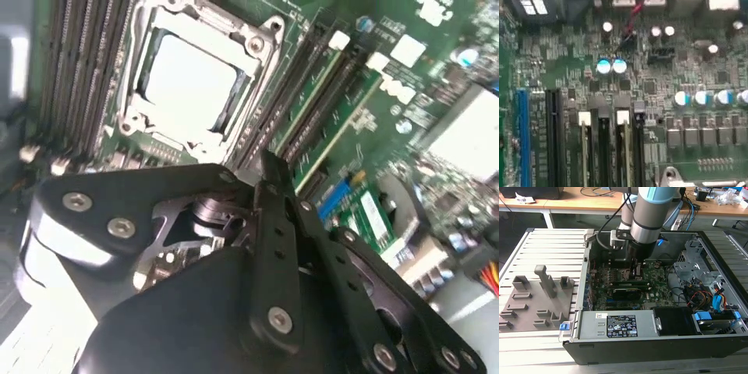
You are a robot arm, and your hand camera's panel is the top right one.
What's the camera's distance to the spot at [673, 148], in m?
~0.205 m
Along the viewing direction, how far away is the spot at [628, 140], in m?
~0.201 m
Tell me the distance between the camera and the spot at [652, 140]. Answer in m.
~0.205 m
